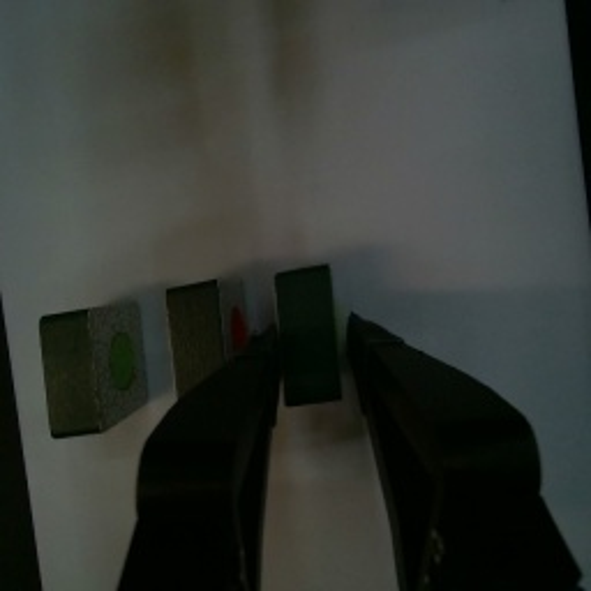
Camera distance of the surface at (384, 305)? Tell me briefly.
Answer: Approximately 158mm.
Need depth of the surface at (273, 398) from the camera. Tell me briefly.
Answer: Close to 130mm.
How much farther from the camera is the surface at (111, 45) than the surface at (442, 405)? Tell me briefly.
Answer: Roughly 87mm.
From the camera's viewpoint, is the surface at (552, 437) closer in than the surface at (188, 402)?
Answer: Nope
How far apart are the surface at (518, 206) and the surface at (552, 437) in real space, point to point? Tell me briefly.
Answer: roughly 75mm
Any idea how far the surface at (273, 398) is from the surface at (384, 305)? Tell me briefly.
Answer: Just about 59mm.
